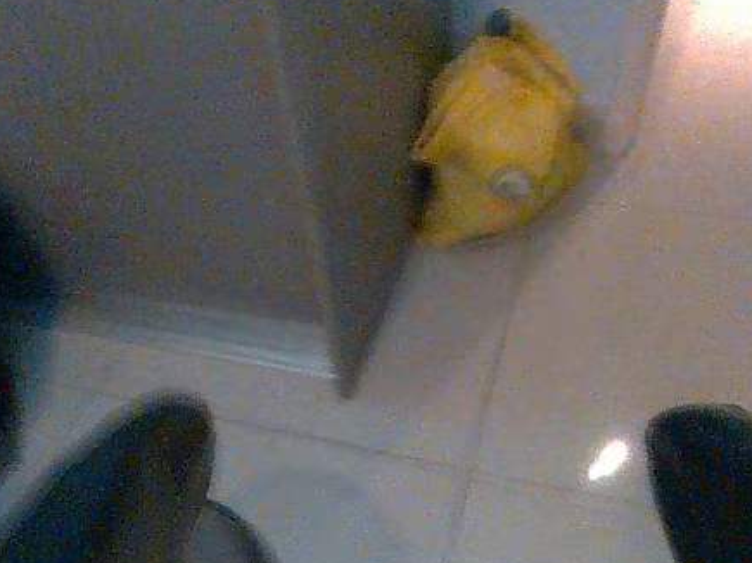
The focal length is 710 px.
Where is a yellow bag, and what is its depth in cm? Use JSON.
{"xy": [497, 132], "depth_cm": 92.3}
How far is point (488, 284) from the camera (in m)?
1.022
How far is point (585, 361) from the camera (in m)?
0.928
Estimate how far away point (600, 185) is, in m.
1.135
